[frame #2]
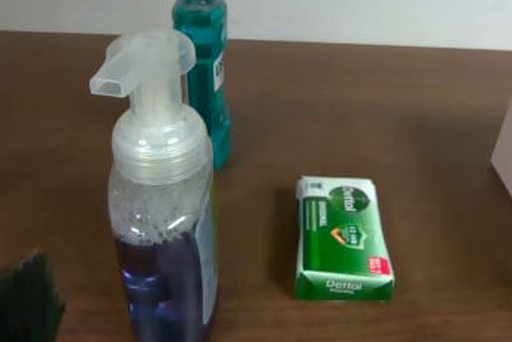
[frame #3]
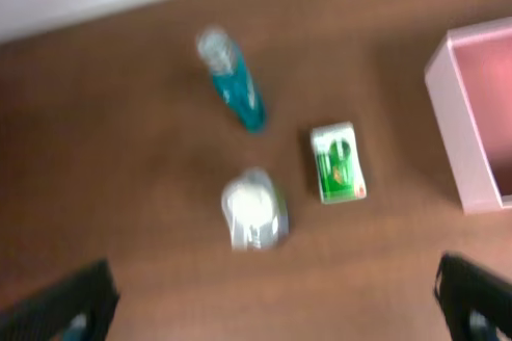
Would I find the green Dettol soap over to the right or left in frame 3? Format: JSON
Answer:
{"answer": "right"}
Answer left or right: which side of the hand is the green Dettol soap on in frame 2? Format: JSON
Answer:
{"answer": "right"}
